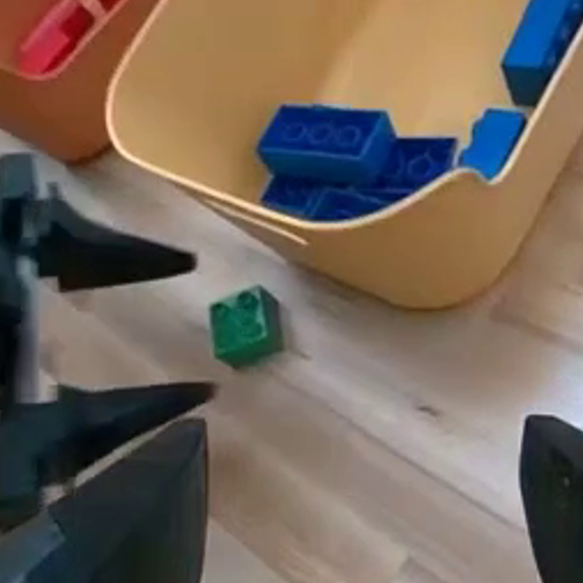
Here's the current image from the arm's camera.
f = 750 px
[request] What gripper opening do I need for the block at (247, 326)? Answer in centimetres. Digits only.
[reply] 3.9
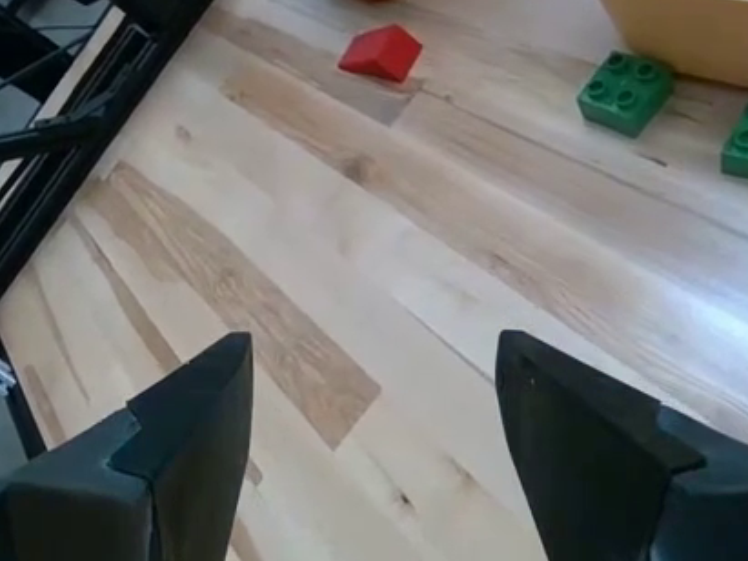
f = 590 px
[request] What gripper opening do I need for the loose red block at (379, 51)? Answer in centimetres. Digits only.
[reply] 3.5
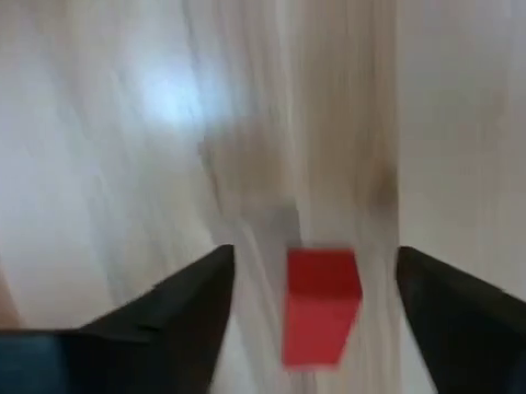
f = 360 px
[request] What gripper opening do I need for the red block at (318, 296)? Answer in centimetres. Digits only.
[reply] 2.6
